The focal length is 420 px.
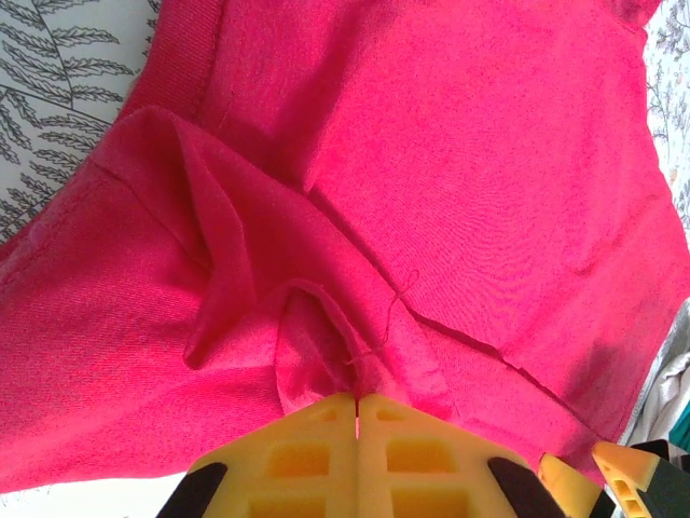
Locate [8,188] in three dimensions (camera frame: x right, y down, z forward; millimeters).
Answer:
(-87, -18, 106)

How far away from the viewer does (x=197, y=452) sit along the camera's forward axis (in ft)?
0.482

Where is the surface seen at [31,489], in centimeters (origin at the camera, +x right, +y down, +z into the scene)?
(-9.5, 6.9, 12.5)

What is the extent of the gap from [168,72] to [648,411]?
64.9cm

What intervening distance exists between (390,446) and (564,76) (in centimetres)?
24.7

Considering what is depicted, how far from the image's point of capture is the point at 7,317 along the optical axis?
9.8 cm

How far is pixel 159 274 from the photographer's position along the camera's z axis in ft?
0.389

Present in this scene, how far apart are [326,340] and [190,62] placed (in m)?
0.088

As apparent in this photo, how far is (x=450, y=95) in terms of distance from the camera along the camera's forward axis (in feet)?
0.614

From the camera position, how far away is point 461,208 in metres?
0.214

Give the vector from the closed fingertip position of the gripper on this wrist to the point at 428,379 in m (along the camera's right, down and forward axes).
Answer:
(0.039, 0.026, 0.119)

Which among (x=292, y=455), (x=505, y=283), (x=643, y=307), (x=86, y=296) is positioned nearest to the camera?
(x=292, y=455)

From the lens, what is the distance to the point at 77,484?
133 millimetres

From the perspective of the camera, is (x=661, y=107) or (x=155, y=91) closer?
(x=155, y=91)

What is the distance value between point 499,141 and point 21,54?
0.648 ft

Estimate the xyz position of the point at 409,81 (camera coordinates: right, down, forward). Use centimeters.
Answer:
(2.4, -7.2, 16.9)

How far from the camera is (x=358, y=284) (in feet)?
0.510

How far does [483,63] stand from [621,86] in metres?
0.146

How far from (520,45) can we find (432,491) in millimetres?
218

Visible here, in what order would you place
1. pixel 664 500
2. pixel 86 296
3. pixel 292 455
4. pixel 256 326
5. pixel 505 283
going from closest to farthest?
1. pixel 292 455
2. pixel 86 296
3. pixel 256 326
4. pixel 505 283
5. pixel 664 500

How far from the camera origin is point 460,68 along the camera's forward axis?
0.187 metres

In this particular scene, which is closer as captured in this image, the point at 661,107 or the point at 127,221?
the point at 127,221

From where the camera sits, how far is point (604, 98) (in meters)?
0.270

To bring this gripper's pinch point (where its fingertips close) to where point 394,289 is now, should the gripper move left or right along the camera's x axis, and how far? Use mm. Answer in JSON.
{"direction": "right", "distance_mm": 19}

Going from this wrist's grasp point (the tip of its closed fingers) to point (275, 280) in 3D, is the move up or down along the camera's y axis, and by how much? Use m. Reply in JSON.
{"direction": "up", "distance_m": 0.028}

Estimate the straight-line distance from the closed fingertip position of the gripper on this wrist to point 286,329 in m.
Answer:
0.046

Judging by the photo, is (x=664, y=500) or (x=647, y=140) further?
(x=647, y=140)
